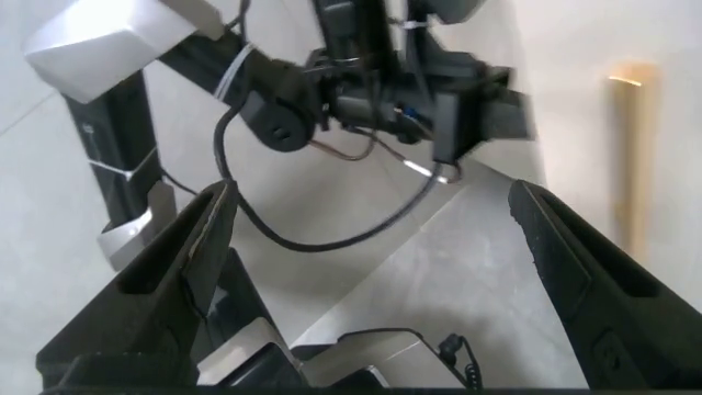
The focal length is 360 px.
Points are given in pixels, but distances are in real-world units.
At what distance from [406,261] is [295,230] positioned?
12.89 inches

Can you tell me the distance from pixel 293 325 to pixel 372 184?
449 millimetres

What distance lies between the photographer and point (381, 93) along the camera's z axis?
1.091 ft

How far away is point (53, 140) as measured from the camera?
617mm

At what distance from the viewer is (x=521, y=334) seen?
2.405 ft

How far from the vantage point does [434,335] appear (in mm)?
822

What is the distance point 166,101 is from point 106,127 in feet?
0.959

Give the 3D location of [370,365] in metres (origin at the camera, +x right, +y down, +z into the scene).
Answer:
(0.046, 0.357, 0.756)

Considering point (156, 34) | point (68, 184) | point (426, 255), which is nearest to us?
point (156, 34)

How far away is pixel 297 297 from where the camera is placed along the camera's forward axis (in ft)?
3.125

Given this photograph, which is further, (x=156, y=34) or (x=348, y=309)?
(x=348, y=309)

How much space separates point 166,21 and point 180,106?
38.9cm

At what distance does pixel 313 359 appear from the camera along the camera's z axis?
0.773m

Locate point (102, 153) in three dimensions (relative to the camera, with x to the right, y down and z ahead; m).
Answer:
(-0.286, -0.050, 0.418)

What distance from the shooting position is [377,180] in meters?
0.885

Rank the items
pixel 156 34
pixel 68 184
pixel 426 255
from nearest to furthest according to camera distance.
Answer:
1. pixel 156 34
2. pixel 68 184
3. pixel 426 255

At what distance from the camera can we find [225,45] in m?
0.342

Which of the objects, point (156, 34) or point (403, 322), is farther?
point (403, 322)

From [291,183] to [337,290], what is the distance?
0.373m

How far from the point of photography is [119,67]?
334mm

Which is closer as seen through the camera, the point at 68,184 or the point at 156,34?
the point at 156,34

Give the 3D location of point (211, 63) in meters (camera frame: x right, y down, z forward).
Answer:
(-0.130, -0.126, 0.341)

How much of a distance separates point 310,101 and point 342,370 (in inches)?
23.82
